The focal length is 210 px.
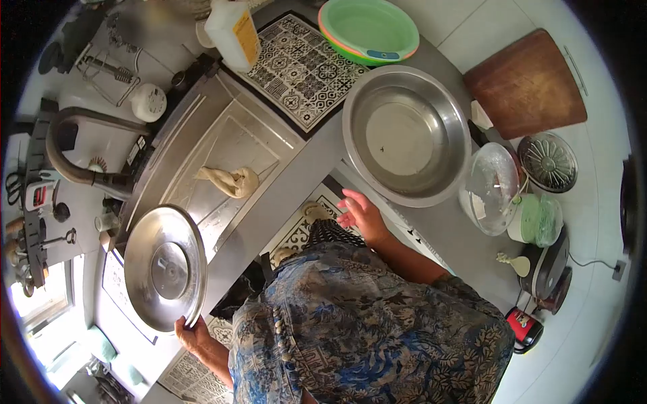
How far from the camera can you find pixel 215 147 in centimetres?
68.2

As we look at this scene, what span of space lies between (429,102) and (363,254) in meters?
0.462

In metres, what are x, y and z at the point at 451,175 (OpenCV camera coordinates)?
(0.341, -0.079, 0.453)

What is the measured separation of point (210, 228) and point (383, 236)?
0.626m

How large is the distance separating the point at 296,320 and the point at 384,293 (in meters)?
0.113

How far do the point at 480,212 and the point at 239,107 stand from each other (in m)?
0.905

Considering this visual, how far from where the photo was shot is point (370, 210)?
1.363 ft

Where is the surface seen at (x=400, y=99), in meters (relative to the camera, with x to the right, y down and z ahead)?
(0.220, -0.290, 0.477)

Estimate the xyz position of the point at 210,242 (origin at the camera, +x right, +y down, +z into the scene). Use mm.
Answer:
(-416, 137, 713)

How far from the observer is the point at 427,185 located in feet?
1.619

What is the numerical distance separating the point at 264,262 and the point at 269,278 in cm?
4.2

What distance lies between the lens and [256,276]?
591mm

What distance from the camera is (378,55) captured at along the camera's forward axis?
37.4cm

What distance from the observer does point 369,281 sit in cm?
25.8

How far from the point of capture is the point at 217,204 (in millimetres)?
726

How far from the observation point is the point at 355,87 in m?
0.403

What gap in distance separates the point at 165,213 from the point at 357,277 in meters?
0.477

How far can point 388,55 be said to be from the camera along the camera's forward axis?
14.81 inches
